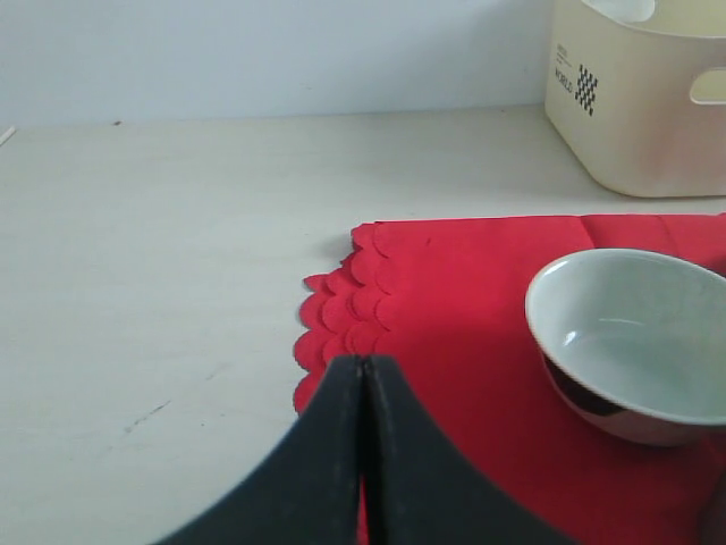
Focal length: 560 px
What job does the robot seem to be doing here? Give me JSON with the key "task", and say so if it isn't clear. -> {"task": "unclear; nothing is visibly being held, but it may be about to handle the bowl"}
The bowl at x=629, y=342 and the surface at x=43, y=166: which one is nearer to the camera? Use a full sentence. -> Comparing the bowl at x=629, y=342 and the surface at x=43, y=166, the smaller distance from the camera belongs to the bowl at x=629, y=342.
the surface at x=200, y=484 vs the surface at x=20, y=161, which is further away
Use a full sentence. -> Measured from the camera, the farther of the surface at x=200, y=484 and the surface at x=20, y=161 is the surface at x=20, y=161.
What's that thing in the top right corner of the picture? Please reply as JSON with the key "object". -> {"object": "cream-colored basket or bin"}
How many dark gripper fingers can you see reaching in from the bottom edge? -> Two fingers
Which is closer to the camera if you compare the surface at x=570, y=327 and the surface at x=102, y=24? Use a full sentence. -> Between the surface at x=570, y=327 and the surface at x=102, y=24, the one more in the foreground is the surface at x=570, y=327.
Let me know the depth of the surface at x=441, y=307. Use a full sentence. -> Looking through the camera, the surface at x=441, y=307 is about 370 millimetres away.
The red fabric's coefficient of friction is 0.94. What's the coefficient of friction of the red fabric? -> The red fabric's coefficient of friction is 0.94.
